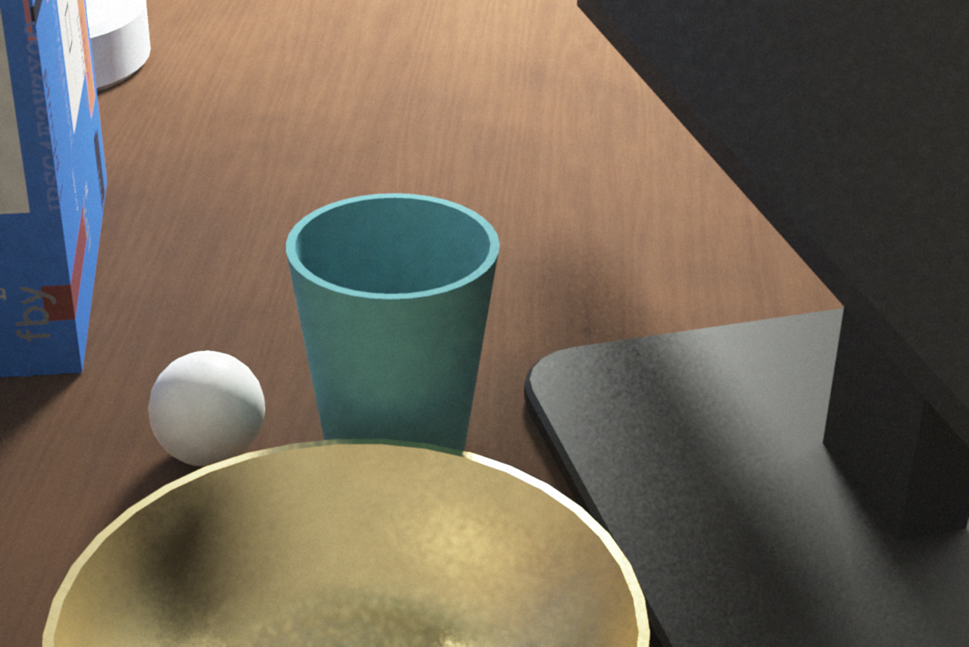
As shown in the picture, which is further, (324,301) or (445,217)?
(445,217)

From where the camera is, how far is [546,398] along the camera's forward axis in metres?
0.602

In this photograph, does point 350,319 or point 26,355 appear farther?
point 26,355

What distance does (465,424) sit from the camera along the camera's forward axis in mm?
575

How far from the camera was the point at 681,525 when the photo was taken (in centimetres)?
54.2

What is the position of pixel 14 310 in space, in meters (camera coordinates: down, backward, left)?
(-0.005, -0.609, 0.172)

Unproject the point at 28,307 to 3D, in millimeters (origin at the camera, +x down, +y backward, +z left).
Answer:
(-6, -609, 167)

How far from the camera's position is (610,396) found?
1.980 feet

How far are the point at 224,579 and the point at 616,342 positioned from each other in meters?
0.193

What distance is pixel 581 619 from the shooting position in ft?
1.605

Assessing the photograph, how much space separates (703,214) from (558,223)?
0.218 ft

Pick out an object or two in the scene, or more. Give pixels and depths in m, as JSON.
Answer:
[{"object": "ball", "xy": [206, 408], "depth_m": 0.556}]

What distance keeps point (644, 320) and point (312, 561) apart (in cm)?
20.1

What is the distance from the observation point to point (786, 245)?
2.366 ft

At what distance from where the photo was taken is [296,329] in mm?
656

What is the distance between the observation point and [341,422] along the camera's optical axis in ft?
1.833

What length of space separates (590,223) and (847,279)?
0.221m

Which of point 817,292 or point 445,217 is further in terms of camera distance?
point 817,292
